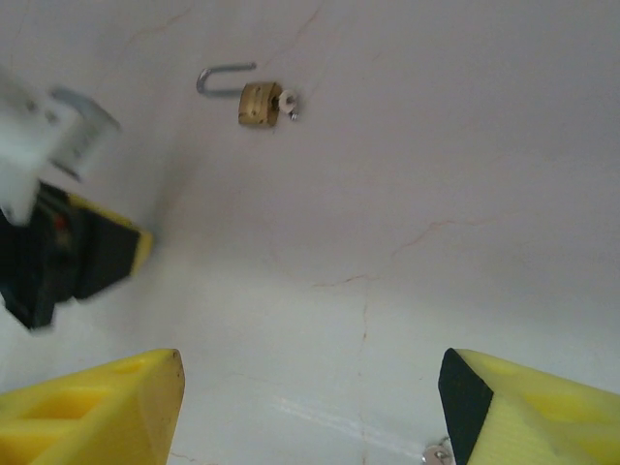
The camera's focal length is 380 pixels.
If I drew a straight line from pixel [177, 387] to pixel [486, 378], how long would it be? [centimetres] 7.0 centimetres
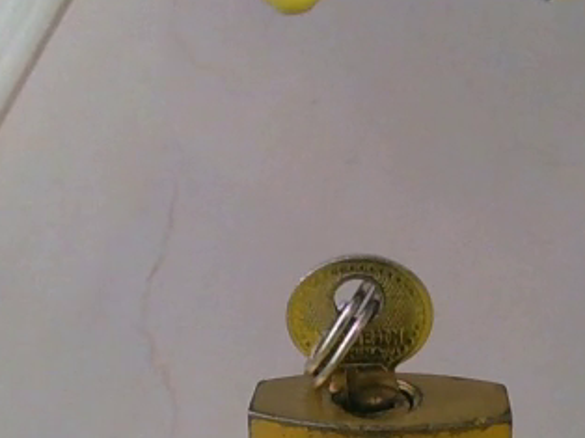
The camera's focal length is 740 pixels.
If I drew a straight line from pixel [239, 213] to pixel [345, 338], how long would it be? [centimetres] 23.8 centimetres
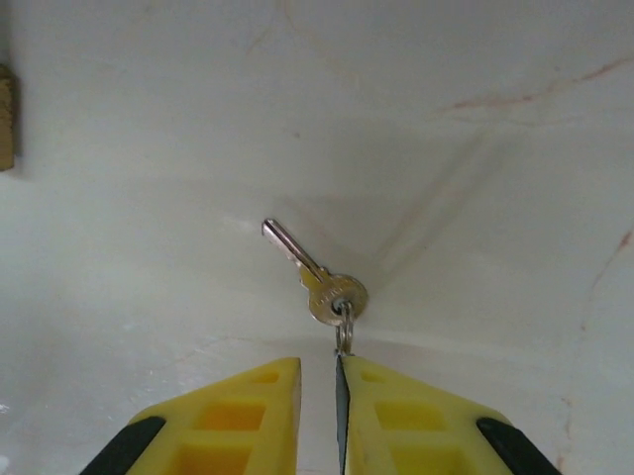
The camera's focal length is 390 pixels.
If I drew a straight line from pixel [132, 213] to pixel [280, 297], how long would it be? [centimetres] 4.6 centimetres
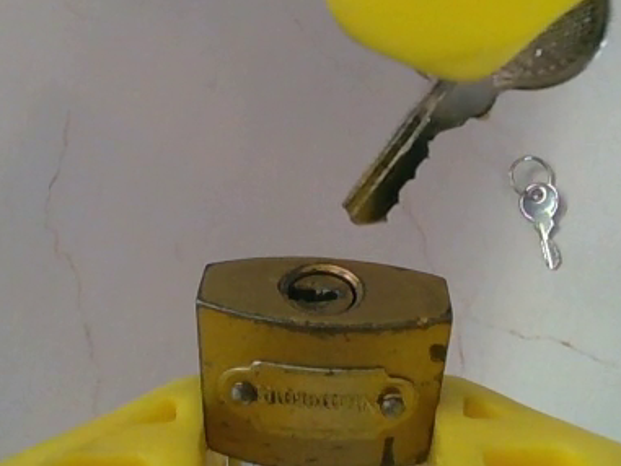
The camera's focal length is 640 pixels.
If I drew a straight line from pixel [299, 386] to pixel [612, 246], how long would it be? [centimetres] 17.1 centimetres
